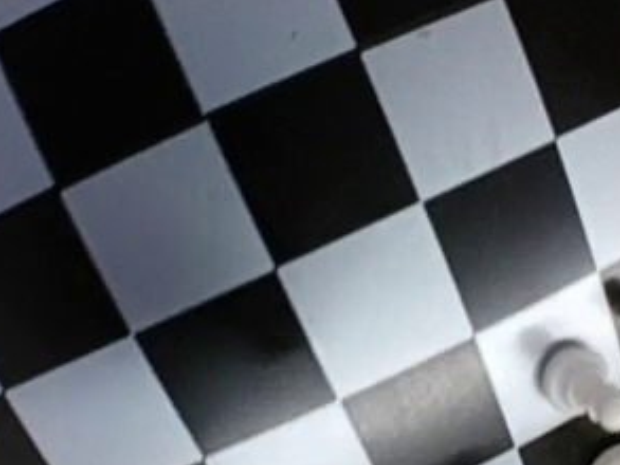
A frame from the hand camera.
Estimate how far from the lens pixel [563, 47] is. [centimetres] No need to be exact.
Roughly 14 centimetres

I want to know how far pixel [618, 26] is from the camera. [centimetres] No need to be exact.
Roughly 14 centimetres

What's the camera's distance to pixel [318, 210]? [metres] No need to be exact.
Roughly 0.14 metres

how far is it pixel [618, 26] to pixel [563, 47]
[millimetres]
Roughly 15 millimetres

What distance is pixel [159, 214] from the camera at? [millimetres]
Roughly 135 millimetres

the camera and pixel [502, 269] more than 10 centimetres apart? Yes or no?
Yes

